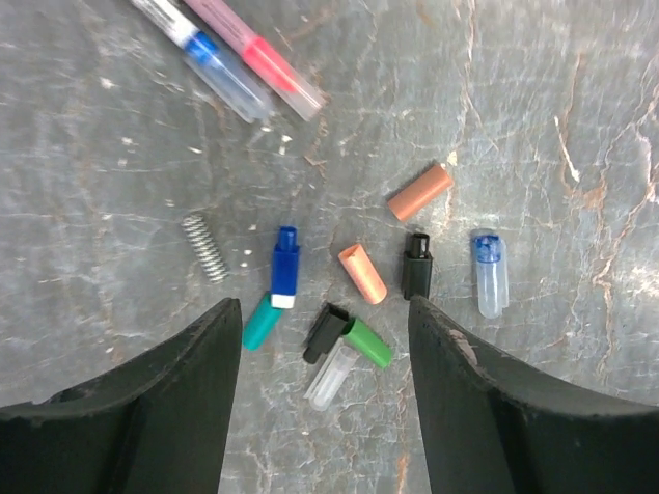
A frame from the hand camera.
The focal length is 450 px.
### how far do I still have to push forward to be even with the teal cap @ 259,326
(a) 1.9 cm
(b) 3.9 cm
(b)

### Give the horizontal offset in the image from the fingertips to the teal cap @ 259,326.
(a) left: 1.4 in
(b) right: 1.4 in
(a)

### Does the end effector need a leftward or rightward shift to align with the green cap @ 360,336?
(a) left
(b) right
(b)

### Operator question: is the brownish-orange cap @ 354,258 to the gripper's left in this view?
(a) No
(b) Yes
(a)

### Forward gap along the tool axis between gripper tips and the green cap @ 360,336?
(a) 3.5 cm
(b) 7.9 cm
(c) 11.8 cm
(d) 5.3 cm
(a)

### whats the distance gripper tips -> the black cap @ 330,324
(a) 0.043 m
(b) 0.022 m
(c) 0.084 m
(c)

